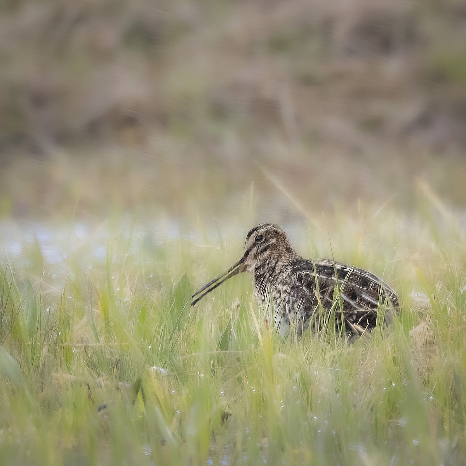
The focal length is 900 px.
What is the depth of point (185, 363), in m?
0.76
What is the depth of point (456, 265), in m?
0.86
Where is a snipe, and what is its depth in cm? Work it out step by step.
Location: (307, 284)
Opposite edges: (236, 262), (391, 311)
Span in the image = √((391 - 236)² + (311 - 262)²) = 163 px
Actual span ≈ 15.6 cm
Depth = focal length × actual span / span in the image = 900 × 15.6 / 163 = 86.1 cm
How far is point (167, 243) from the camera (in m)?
1.00
